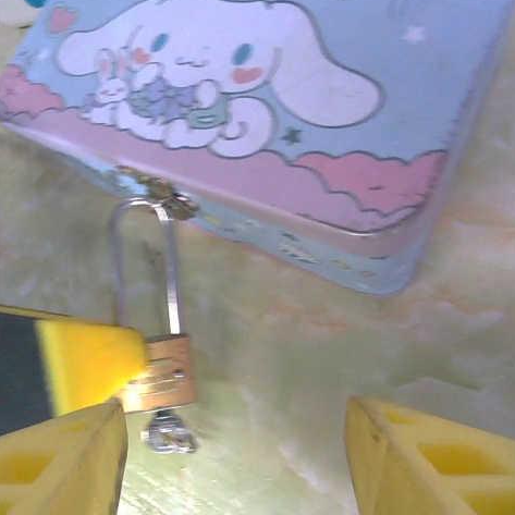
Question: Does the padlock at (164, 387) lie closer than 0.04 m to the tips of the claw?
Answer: Nope.

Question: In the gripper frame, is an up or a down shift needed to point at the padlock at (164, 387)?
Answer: Down.

